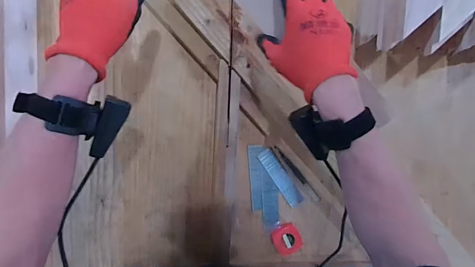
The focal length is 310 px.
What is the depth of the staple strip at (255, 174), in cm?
54.5
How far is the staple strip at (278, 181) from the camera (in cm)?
54.8
